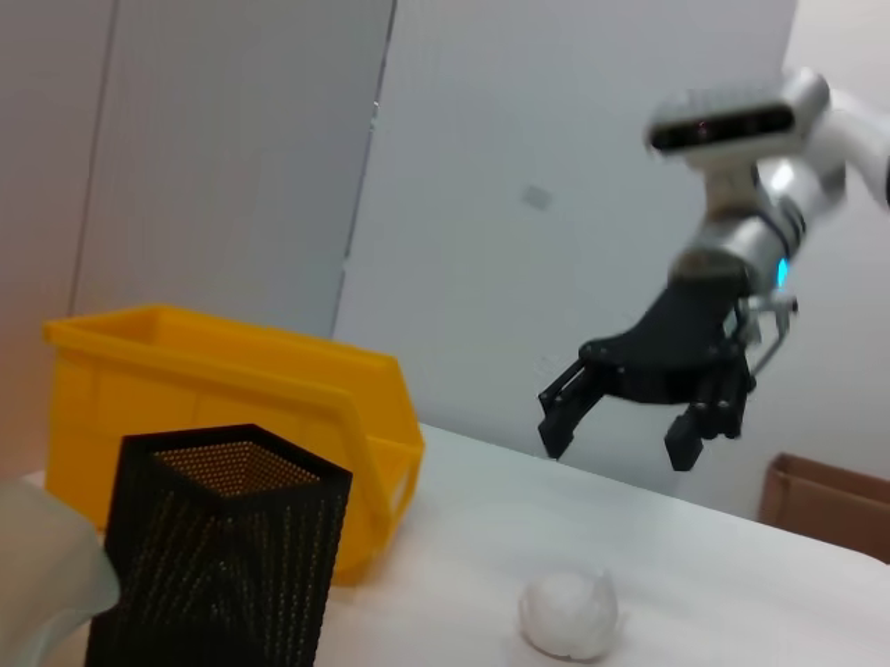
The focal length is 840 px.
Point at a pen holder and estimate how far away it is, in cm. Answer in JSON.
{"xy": [227, 517], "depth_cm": 31.5}
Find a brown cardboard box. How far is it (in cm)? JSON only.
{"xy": [836, 506], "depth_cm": 228.3}
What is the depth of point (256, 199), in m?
0.743
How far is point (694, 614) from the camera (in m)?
0.562
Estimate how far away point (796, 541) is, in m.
0.750
